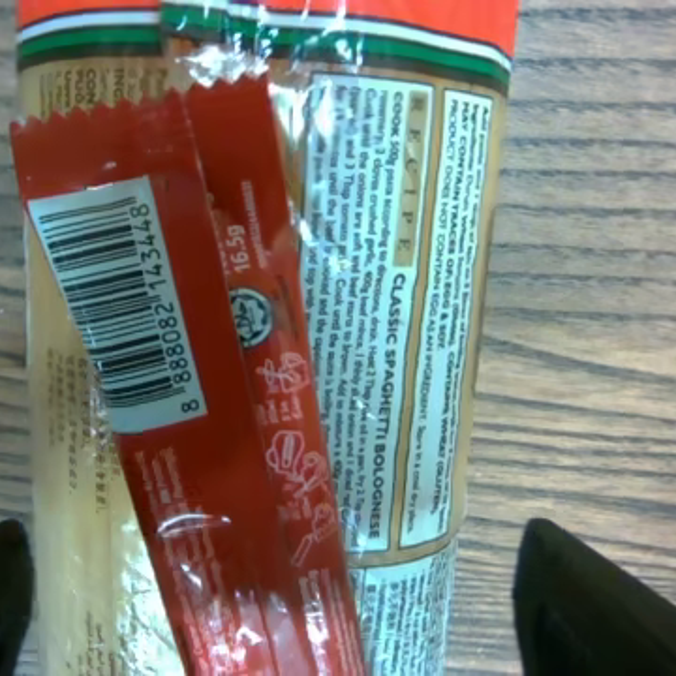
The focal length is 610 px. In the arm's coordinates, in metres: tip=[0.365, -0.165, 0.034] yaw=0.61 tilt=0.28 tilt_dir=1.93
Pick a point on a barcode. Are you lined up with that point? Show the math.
Barcode: pixel (104, 303)
Where the gripper would land: (259, 555)
Offset right in the picture ≈ -0.022 m
Offset up in the picture ≈ 0.040 m
Picture right, in the arm's axes = (cos(yaw), sin(yaw)) = (cos(0.61), sin(0.61)) = (0.820, 0.573)
Picture up, in the arm's axes = (-sin(yaw), cos(yaw)) = (-0.573, 0.820)
Move = offset right × picture right + offset up × picture up = -0.022 × (0.820, 0.573) + 0.040 × (-0.573, 0.820) = (-0.041, 0.020) m
New position = tip + move = (0.365, -0.165) + (-0.041, 0.020) = (0.324, -0.145) m
Distance to move = √((-0.041)² + 0.020²) = 0.046 m
Lined up (within 0.02 m)? 0.046 ≥ 0.02, so no
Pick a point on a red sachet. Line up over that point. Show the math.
Red sachet: pixel (228, 491)
Where the gripper would land: (259, 555)
Offset right in the picture ≈ -0.005 m
Offset up in the picture ≈ 0.012 m
Picture right, in the arm's axes = (cos(yaw), sin(yaw)) = (cos(0.61), sin(0.61)) = (0.820, 0.573)
Picture up, in the arm's axes = (-sin(yaw), cos(yaw)) = (-0.573, 0.820)
Move = offset right × picture right + offset up × picture up = -0.005 × (0.820, 0.573) + 0.012 × (-0.573, 0.820) = (-0.011, 0.007) m
New position = tip + move = (0.365, -0.165) + (-0.011, 0.007) = (0.354, -0.158) m
Distance to move = √((-0.011)² + 0.007²) = 0.013 m
Lined up already (within 0.02 m)? 0.013 < 0.02, so yes
